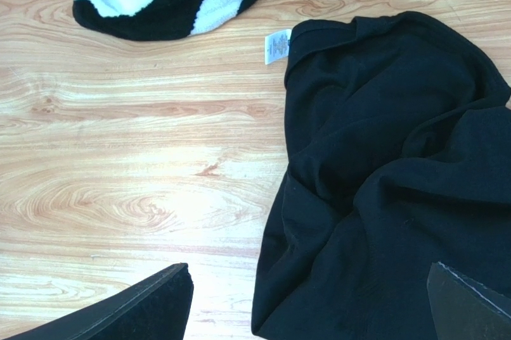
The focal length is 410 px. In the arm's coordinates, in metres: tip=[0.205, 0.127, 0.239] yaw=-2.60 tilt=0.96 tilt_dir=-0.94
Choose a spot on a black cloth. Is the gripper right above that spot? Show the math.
Black cloth: at (429, 181)
Spot straight below the gripper: (338, 265)
Offset right in the image ≈ 0.060 m
Offset up in the image ≈ 0.054 m
Image right, in the arm's axes = (cos(yaw), sin(yaw)) = (cos(-2.60), sin(-2.60)) = (-0.857, -0.516)
Image up, in the arm's axes = (-sin(yaw), cos(yaw)) = (0.516, -0.857)
Move = offset right * image right + offset up * image up = 0.060 * (-0.857, -0.516) + 0.054 * (0.516, -0.857) = (-0.024, -0.077) m
Goal = tip + move = (0.205, 0.127) + (-0.024, -0.077) = (0.181, 0.050) m
Distance to move = sqrt((-0.024)^2 + (-0.077)^2) = 0.081 m
Lined up (within 0.02 m)? 0.081 >= 0.02, so no
